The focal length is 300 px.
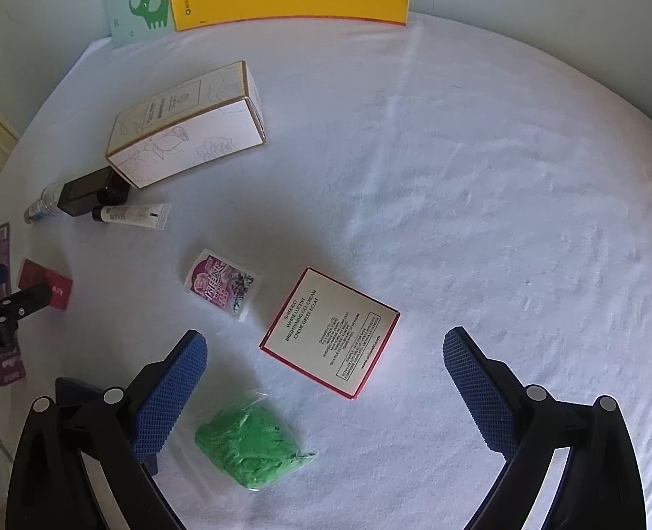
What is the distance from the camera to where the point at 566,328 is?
0.136 metres

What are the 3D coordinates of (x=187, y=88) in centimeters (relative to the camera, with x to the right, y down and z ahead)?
(-9.5, -12.0, 16.1)

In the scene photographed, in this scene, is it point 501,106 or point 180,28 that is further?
point 180,28

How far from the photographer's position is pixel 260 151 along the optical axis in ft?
0.639

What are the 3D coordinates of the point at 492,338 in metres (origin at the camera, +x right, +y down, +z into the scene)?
(0.091, 0.042, 0.142)

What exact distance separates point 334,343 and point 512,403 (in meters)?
0.068

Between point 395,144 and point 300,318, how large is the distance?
0.137 metres

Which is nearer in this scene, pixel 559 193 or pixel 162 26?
pixel 559 193

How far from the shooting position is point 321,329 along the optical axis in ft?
0.373

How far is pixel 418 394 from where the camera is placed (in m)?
0.138

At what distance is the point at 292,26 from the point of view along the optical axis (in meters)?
0.256

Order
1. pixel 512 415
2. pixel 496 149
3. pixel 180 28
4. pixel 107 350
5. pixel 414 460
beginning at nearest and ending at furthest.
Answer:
pixel 512 415, pixel 414 460, pixel 107 350, pixel 496 149, pixel 180 28

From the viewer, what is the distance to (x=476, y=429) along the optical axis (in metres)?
0.127

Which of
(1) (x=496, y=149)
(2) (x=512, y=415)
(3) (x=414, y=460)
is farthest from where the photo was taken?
(1) (x=496, y=149)

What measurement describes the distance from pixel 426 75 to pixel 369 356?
0.767 ft

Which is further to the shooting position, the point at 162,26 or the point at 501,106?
the point at 162,26

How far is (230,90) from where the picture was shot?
0.505 ft

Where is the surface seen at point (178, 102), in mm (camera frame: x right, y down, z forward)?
(-98, -106, 157)

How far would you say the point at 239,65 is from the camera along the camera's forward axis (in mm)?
163

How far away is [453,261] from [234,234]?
0.429 ft

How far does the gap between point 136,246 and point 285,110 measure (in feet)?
0.496

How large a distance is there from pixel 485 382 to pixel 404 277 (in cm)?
8.7

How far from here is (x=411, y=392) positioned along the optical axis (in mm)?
138
